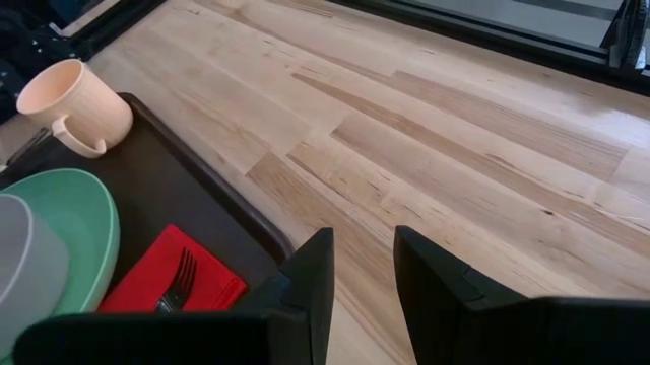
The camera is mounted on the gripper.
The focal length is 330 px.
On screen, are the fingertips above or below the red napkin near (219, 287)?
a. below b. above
b. above
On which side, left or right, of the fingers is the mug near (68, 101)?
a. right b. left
b. left
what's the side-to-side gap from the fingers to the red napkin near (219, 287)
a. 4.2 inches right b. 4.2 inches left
b. 4.2 inches left
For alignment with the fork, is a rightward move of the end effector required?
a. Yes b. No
b. No
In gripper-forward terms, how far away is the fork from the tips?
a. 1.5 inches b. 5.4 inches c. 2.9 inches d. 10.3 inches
b. 5.4 inches
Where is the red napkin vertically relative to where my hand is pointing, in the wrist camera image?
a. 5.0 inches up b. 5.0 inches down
b. 5.0 inches down
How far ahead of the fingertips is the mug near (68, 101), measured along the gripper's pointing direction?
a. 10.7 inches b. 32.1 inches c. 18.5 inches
a. 10.7 inches
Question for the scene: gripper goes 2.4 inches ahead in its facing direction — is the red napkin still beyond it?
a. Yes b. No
a. Yes
